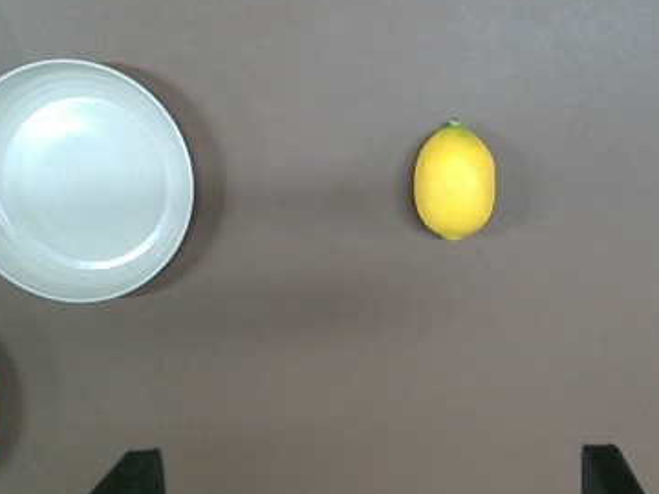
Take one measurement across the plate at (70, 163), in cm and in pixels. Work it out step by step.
Physical span ≈ 19.6 cm
Opposite edges: (72, 61), (72, 300)
Apparent span = 300 - 61 = 239 px
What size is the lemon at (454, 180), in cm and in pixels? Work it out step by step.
Physical span ≈ 9.3 cm
Opposite edges: (454, 119), (454, 240)
Apparent span = 240 - 119 = 121 px
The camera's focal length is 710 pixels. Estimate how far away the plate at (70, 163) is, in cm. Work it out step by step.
Depth = focal length · physical span / apparent span = 710 · 19.6 / 239 = 58.2 cm
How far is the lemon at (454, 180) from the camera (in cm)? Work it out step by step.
Depth = focal length · physical span / apparent span = 710 · 9.3 / 121 = 54.6 cm
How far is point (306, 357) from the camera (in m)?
0.610
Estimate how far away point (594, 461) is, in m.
0.141
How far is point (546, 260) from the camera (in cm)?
59.4
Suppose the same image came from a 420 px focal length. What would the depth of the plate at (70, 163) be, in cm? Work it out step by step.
Depth = focal length · physical span / apparent span = 420 · 19.6 / 239 = 34.4 cm
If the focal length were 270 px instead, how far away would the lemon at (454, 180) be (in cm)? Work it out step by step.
Depth = focal length · physical span / apparent span = 270 · 9.3 / 121 = 20.8 cm
